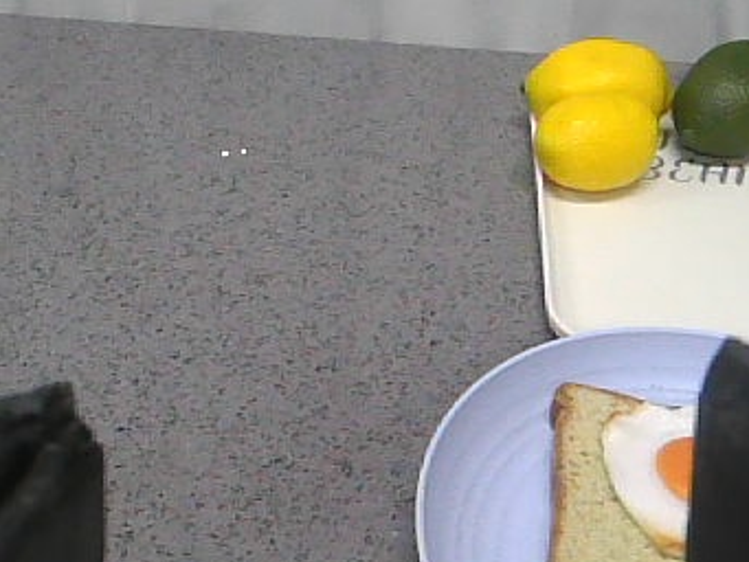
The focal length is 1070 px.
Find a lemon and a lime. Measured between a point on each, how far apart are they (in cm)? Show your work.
Lemon: at (598, 141), depth ≈ 59.4 cm
Lime: at (734, 102), depth ≈ 63.3 cm
Difference in the image plane ≈ 9.0 cm
Depth difference = 63.3 − 59.4 = 3.9 cm
Distance = √(difference in the image plane² + depth difference²) = √(9.0² + 3.9²) = 9.8 cm
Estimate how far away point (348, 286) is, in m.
0.541
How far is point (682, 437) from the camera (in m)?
0.412
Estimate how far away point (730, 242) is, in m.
0.588
